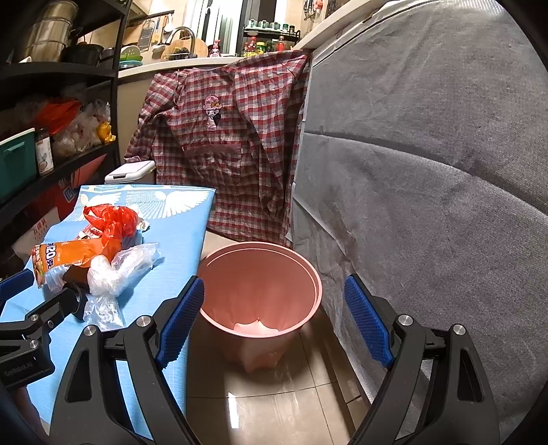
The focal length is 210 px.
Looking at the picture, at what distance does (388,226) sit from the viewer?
0.754 ft

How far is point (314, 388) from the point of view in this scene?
417mm

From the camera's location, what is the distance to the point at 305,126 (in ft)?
1.718

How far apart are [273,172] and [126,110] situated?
0.810 m

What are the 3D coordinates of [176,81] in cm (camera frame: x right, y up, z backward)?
(-43.3, 64.0, -70.4)

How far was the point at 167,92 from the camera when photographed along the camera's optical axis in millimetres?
706

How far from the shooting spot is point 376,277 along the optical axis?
249 mm

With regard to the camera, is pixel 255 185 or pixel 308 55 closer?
pixel 308 55

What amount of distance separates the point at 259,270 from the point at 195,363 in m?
0.315

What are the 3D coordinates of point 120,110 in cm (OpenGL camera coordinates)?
(-74.9, 55.7, -70.3)

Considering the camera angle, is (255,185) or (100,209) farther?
(255,185)

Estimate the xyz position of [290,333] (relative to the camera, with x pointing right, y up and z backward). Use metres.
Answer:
(0.026, -0.174, -0.303)

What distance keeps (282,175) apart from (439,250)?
21.88 inches

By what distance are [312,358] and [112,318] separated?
0.508 metres

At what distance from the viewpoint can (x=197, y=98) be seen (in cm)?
73.1

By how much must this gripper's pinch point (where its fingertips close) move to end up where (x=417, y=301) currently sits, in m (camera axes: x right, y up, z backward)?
(0.148, -0.043, -0.041)

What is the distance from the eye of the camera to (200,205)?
20.94 inches

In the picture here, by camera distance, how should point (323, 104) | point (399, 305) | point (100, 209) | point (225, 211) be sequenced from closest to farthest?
point (399, 305) → point (100, 209) → point (323, 104) → point (225, 211)

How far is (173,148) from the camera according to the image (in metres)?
0.862

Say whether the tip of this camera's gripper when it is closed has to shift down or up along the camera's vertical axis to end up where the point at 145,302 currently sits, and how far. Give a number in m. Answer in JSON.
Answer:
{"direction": "down", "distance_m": 0.074}

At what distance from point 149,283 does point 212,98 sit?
2.417 feet

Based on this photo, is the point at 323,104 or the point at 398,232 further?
the point at 323,104

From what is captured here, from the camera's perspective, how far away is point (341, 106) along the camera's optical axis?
0.328m

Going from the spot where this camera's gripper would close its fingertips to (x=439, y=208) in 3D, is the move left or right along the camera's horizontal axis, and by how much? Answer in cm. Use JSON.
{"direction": "right", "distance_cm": 15.3}

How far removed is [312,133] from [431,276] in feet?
1.411

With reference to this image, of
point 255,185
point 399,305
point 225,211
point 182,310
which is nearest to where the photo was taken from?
point 182,310

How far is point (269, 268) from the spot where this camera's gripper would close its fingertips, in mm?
384
